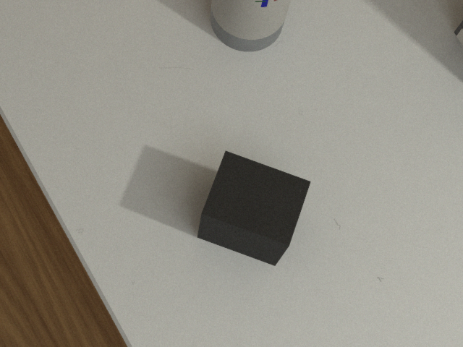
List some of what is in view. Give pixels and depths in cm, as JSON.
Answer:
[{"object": "block", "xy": [252, 208], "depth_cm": 36.2}]

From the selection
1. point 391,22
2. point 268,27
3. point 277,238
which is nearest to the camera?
point 277,238

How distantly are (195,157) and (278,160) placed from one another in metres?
0.05

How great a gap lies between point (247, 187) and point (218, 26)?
0.375 ft

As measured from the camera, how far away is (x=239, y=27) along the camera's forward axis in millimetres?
418

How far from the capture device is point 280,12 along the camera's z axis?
411 millimetres

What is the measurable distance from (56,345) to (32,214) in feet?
0.59

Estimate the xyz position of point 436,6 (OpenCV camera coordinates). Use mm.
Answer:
(127, -103, 464)

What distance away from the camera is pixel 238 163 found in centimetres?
36.9

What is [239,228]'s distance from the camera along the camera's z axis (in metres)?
0.36

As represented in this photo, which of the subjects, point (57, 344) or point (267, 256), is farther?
point (57, 344)

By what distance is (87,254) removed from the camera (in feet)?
1.30

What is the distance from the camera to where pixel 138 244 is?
0.40 metres

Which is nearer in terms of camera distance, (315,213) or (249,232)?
(249,232)

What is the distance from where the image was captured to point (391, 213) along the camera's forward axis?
0.42 meters

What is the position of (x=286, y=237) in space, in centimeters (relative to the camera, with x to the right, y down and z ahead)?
(2.6, 3.1, 35.9)

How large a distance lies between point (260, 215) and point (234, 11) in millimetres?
117

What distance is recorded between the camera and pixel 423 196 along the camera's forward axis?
1.390 feet
